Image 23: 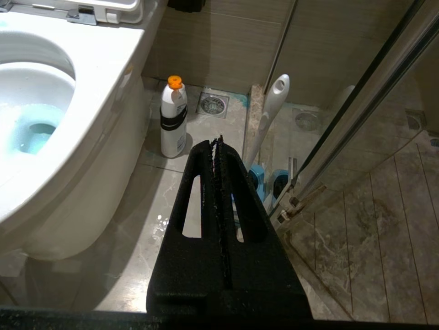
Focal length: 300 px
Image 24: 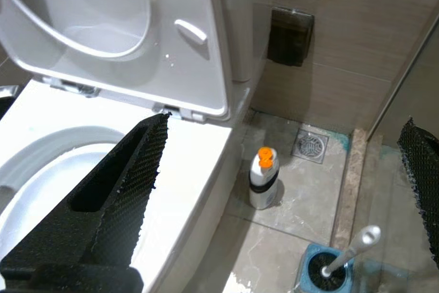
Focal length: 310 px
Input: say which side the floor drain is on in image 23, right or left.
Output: right
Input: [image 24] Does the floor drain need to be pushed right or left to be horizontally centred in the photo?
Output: left
